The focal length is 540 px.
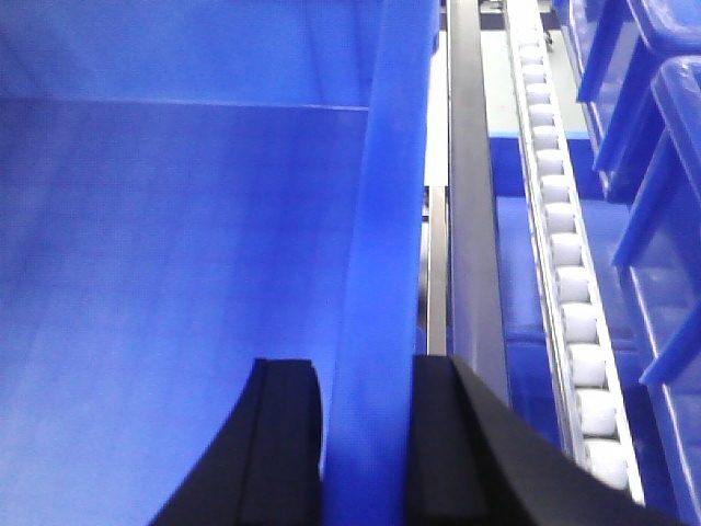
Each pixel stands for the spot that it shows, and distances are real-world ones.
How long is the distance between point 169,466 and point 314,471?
0.202m

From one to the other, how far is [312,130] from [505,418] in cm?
27.1

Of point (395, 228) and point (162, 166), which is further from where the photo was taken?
point (162, 166)

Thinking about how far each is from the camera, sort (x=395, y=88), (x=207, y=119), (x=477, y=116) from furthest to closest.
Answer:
1. (x=477, y=116)
2. (x=207, y=119)
3. (x=395, y=88)

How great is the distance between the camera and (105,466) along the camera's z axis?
0.258 m

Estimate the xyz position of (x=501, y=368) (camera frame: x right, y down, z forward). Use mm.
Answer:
(94, 77, 337)

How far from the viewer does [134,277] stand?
11.89 inches

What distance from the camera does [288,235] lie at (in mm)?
307

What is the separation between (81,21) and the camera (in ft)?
1.015

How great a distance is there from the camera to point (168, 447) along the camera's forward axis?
0.852ft

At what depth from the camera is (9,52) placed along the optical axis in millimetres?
322

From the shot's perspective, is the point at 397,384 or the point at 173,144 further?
the point at 173,144

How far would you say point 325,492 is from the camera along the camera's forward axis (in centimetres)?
8.7

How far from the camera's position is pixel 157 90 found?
35.5 cm

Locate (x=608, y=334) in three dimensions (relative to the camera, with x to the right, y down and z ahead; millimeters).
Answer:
(194, 68, 408)

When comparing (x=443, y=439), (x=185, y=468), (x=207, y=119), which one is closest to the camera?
(x=443, y=439)

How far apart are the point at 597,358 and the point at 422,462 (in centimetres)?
35.9

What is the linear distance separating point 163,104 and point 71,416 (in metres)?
0.201

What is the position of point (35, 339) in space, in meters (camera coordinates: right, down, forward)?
(-0.171, 0.051, 0.296)

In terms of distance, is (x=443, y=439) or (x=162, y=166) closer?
(x=443, y=439)

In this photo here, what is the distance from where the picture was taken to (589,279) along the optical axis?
0.441 meters

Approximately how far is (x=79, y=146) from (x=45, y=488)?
200mm

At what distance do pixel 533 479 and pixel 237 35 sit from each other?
0.294m
